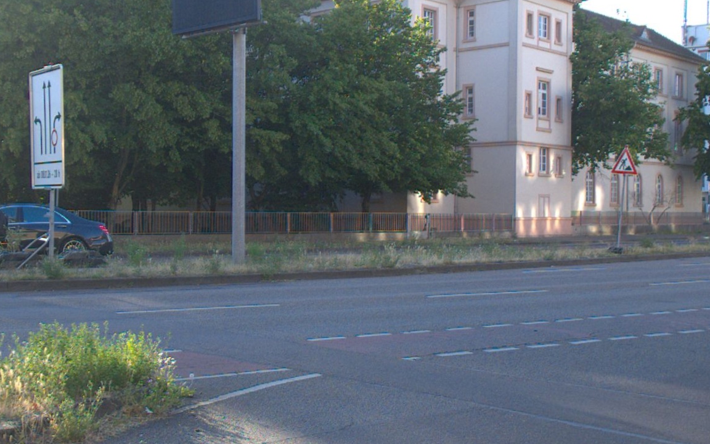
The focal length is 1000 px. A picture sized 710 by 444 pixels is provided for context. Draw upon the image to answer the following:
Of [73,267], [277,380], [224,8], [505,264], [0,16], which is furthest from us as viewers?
[0,16]

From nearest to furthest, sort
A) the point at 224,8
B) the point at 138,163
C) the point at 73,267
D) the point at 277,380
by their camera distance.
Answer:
1. the point at 277,380
2. the point at 73,267
3. the point at 224,8
4. the point at 138,163

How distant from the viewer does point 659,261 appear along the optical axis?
27.1 m

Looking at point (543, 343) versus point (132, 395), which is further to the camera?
point (543, 343)

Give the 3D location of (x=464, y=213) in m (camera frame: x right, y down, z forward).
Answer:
(5.93, -0.47, 54.51)

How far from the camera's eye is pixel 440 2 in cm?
5367

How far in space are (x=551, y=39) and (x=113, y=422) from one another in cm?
5118

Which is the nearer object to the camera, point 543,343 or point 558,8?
point 543,343

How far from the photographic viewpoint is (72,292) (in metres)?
15.9

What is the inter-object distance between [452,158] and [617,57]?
1636 centimetres

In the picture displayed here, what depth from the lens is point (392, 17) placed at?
44.8 metres

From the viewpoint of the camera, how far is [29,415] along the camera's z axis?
20.9 feet

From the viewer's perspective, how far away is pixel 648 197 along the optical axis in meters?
74.2

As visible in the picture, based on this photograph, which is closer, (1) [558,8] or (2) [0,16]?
(2) [0,16]

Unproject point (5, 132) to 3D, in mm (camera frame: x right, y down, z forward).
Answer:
(-11717, -2875, 32682)

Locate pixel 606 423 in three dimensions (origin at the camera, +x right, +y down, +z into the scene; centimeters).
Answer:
(188, 143, 762)

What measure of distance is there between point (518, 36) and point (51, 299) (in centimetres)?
4125

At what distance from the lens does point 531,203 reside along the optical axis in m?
53.7

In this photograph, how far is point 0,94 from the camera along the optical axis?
3229 centimetres

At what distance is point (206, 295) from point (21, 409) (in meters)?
9.48

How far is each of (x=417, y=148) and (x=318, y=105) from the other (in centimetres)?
720

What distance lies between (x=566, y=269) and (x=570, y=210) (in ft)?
112

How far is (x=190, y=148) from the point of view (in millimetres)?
39652
